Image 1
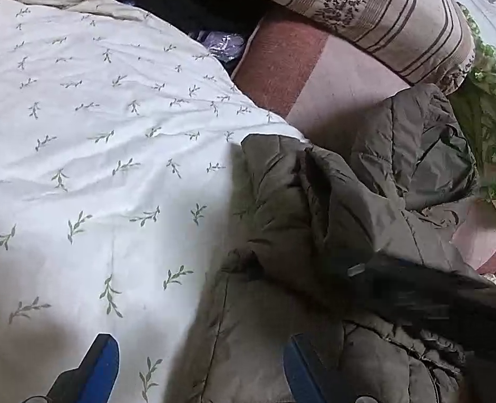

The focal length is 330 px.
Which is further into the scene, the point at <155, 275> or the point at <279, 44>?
The point at <279, 44>, by depth.
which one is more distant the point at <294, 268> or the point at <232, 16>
The point at <232, 16> lies farther out.
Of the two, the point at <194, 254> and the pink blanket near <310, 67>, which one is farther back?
I'd go with the pink blanket near <310, 67>.
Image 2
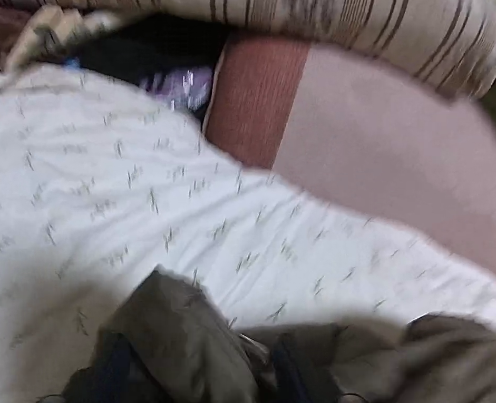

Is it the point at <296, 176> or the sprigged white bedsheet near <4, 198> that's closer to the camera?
Should be the sprigged white bedsheet near <4, 198>.
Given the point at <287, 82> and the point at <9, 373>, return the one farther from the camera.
The farther one is the point at <287, 82>.
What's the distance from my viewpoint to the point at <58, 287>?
It's 22.5cm away.
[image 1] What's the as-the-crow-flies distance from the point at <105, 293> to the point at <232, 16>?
About 55.0cm.
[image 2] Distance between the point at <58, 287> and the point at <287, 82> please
It's about 34.7cm.
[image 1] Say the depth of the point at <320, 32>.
I'd estimate 50.4cm.
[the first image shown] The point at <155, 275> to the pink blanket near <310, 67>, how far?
44.1cm or so.
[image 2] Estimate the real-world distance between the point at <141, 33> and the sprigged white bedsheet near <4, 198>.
My estimate is 31.7cm.
